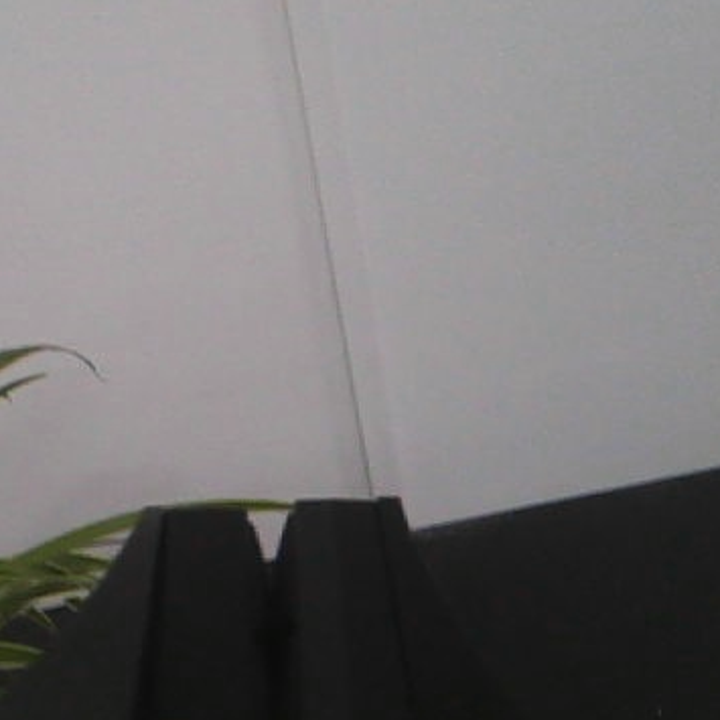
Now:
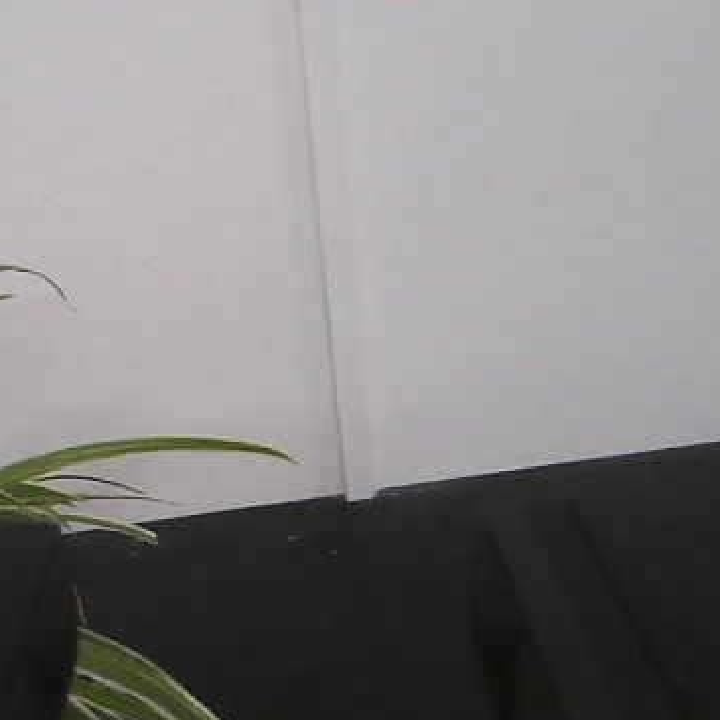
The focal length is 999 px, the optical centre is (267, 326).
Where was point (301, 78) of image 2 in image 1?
[302, 146]
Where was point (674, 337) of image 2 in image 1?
[689, 363]
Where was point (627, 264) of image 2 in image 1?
[635, 296]
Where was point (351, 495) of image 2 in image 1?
hidden
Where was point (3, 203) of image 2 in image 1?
[32, 287]
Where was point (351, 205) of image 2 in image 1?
[361, 262]
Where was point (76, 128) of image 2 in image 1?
[95, 212]
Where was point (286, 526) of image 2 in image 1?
hidden
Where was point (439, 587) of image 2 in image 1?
[476, 625]
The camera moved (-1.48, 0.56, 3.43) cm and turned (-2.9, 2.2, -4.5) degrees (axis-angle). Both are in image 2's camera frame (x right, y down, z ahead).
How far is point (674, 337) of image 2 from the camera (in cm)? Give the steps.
Same point in image 1: (689, 363)
Lens distortion: small
With the camera's turn undone = (689, 363) rotated by (2.9, -2.2, 4.5) degrees = (642, 343)
Disparity in x = 642 - 674 = -32 px
Pixels from centre = 642 - 267 = 375 px
Depth = (focal length * move right - pixels from centre * move ahead) / disparity = (999 * (-1.48) - 375 * 3.43) / (-32) = (-1478.52 - 1286.25) / (-32) = -2764.77 / (-32) = 86.4 cm
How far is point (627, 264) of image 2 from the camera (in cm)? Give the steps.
Same point in image 1: (635, 296)
Lens distortion: small
With the camera's turn undone = (635, 296) rotated by (2.9, -2.2, 4.5) degrees = (596, 273)
Disparity in x = 596 - 627 = -31 px
Pixels from centre = 596 - 267 = 329 px
Depth = (focal length * move right - pixels from centre * move ahead) / disparity = (999 * (-1.48) - 329 * 3.43) / (-31) = (-1478.52 - 1128.47) / (-31) = -2606.99 / (-31) = 84.1 cm
